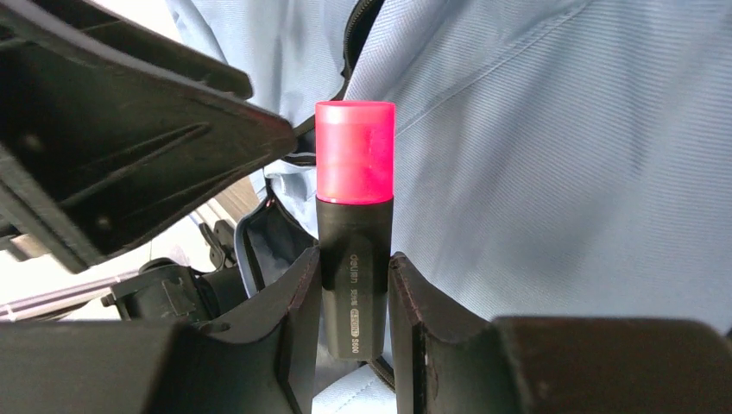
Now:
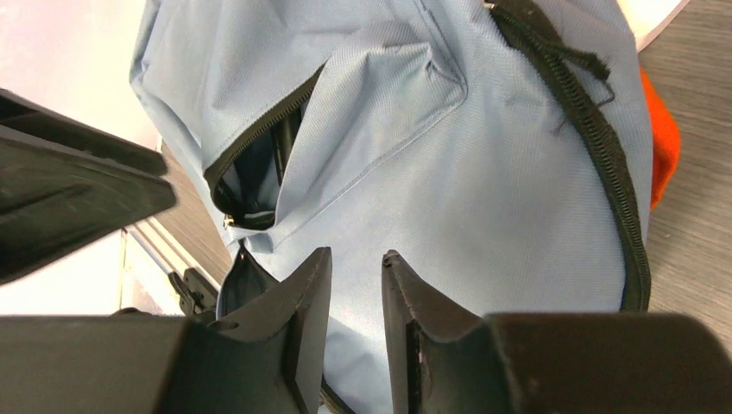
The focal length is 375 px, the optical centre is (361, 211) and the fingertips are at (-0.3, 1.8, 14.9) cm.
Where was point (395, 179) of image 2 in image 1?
[464, 120]
